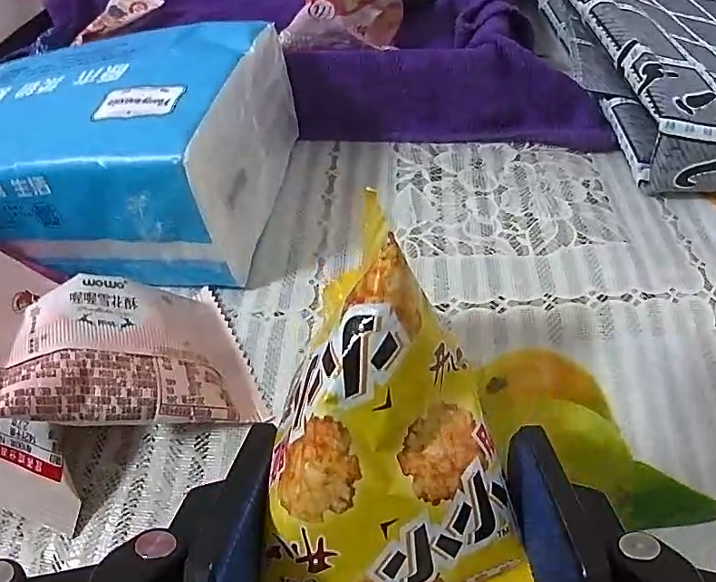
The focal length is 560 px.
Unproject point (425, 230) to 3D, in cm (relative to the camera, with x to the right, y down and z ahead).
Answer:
(2.2, -2.0, 18.3)

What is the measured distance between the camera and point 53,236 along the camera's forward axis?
16.1 centimetres

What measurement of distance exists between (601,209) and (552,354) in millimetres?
66

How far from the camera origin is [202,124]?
5.46 inches

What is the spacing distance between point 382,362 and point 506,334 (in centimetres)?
7.1

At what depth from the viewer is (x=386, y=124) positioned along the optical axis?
0.702 feet

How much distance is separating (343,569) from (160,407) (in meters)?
0.07

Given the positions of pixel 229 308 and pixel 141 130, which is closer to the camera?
pixel 141 130

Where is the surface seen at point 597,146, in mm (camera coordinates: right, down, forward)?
(95, -58, 203)

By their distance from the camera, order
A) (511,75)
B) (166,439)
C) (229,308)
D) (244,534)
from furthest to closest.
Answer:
(511,75) > (229,308) > (166,439) > (244,534)

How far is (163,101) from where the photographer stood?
145 millimetres

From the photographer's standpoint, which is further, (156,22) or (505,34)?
(156,22)

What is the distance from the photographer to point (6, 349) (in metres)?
0.12

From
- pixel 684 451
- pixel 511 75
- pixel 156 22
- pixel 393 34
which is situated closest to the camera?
pixel 684 451

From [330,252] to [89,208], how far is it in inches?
3.05

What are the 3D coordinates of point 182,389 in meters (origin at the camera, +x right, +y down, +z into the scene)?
(-0.044, 0.025, 0.135)

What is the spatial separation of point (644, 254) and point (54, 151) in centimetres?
18.4

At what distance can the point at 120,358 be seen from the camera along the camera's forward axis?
0.420 feet

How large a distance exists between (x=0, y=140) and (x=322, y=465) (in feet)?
0.48

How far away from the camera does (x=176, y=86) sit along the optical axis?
0.489ft

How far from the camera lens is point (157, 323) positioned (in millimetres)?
143

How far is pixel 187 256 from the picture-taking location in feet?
0.53

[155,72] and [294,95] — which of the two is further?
[294,95]
